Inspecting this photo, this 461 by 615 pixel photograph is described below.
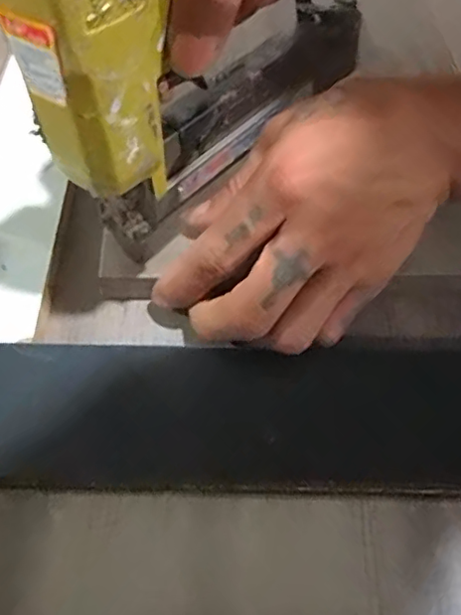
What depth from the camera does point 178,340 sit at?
270mm

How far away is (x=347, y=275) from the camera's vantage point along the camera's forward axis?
0.24 meters

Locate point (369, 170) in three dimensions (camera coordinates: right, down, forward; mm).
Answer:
(55, -56, 230)

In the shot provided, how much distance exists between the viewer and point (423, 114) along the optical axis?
23.6 cm

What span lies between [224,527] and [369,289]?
110 millimetres

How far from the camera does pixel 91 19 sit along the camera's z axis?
0.16 m

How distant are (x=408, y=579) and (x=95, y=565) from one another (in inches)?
4.37

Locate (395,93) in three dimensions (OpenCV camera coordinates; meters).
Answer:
(0.069, -0.090, 0.236)

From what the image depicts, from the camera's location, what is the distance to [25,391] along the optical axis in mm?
236

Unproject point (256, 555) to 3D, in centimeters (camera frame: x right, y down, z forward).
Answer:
(0.9, 8.8, 22.5)

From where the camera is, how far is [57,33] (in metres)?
0.15

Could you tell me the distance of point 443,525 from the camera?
0.23 metres

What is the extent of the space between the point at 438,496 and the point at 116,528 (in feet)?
0.40

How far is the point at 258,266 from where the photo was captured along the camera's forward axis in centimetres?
23.4

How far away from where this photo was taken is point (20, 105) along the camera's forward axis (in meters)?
0.32

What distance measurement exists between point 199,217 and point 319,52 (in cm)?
10.6

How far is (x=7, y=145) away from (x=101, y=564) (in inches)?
8.42
